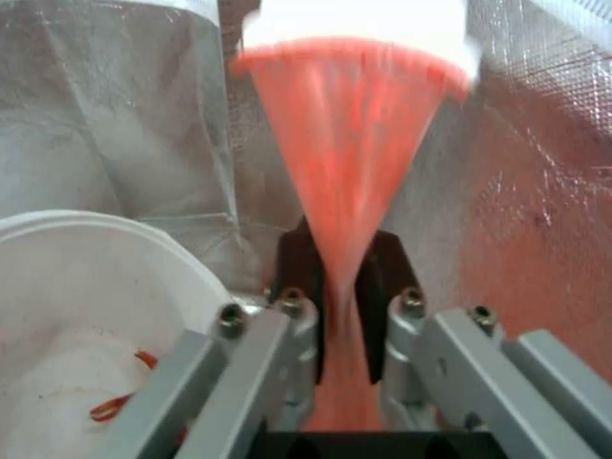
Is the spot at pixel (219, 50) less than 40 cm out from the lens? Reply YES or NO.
YES
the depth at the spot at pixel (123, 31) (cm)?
17.6 cm
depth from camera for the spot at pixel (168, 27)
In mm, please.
179 mm
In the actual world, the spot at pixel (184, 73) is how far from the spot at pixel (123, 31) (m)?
0.036 m
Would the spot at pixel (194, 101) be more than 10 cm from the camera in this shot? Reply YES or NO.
YES
